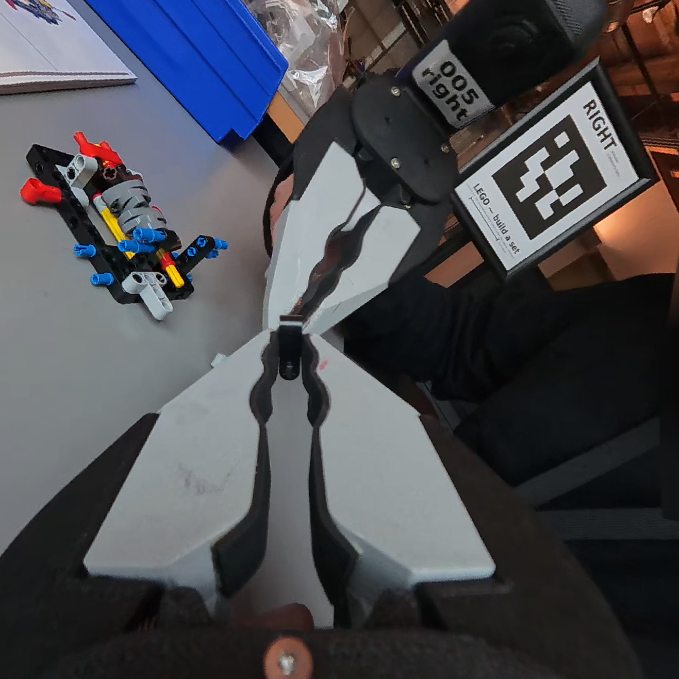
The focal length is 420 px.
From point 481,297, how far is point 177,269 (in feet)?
1.192

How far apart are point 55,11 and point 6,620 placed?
433 millimetres

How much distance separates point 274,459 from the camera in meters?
0.219

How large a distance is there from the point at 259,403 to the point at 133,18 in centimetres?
48.8

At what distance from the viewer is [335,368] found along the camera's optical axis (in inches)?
4.37

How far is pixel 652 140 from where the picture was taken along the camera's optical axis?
186.09 inches

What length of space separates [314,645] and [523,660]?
2.7 centimetres

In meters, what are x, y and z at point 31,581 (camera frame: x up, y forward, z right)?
(-0.036, 0.054, -0.046)

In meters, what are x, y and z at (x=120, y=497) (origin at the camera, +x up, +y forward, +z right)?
(-0.029, 0.069, -0.040)

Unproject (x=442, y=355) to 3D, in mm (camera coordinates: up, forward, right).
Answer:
(-22, 474, 110)

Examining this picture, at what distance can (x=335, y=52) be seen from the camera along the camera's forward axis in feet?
2.459

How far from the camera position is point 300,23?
687 millimetres

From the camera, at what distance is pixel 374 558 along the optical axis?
0.210 feet

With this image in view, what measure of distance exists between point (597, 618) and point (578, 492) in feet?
0.838

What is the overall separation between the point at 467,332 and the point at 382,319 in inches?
3.78

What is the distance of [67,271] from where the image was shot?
0.579ft

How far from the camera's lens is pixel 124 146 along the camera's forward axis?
295mm

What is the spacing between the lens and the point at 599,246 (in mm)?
5374
